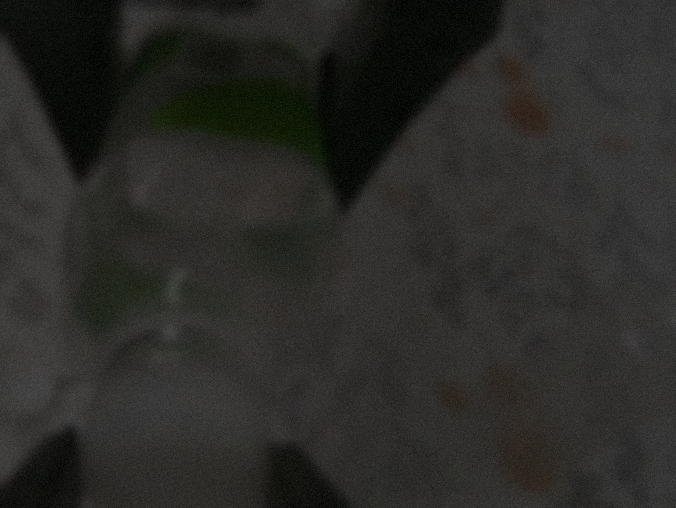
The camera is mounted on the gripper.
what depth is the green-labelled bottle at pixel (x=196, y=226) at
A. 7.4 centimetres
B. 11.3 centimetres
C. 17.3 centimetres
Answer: C.
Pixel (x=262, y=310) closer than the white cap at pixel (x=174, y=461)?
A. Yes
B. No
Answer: B.
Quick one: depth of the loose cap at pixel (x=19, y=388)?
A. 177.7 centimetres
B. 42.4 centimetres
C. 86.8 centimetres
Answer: B.
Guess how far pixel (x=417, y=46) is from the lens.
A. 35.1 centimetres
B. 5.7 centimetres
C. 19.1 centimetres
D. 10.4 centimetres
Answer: C.
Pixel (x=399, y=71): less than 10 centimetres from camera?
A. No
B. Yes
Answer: A.
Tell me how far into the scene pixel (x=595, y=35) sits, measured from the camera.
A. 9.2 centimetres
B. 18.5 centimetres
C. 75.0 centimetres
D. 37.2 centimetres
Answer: C.
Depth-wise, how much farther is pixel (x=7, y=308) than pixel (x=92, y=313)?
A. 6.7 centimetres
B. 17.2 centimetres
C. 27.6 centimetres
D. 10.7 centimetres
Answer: C.
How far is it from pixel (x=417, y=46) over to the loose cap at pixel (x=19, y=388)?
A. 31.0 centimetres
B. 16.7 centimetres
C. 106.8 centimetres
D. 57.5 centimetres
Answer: A.
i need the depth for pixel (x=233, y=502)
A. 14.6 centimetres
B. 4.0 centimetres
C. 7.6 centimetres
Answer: A.
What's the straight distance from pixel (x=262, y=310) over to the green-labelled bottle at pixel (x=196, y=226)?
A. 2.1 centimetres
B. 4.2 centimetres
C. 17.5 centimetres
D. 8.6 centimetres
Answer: A.
